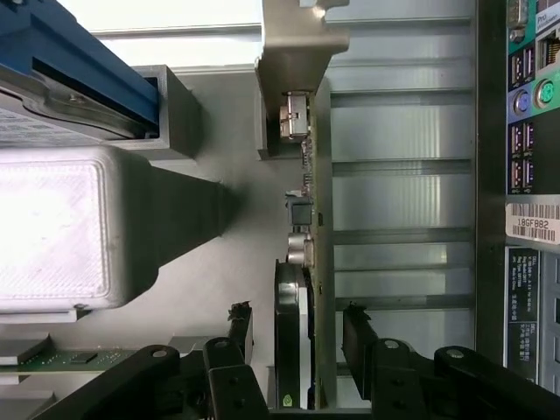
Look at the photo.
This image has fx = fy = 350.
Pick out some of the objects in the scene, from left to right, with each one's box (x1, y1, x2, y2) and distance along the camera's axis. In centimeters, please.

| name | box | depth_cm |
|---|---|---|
| blue plastic device | [0, 0, 159, 126] | 8.2 |
| white plastic box | [0, 146, 158, 312] | 5.6 |
| green circuit board | [0, 349, 136, 375] | 18.6 |

